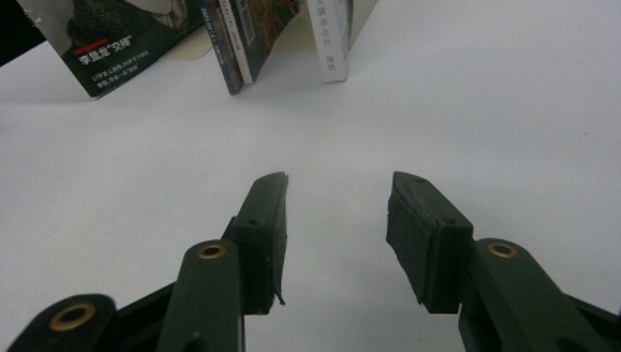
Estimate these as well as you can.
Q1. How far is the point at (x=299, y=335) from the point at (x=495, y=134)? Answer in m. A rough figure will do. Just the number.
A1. 0.14

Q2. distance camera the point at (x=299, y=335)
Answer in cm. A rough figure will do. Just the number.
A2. 12

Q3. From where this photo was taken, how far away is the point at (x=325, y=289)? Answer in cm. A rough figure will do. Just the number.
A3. 13

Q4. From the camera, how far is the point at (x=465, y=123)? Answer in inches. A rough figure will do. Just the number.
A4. 7

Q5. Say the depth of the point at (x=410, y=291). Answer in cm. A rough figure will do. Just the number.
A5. 12

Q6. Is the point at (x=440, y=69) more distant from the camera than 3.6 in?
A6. Yes

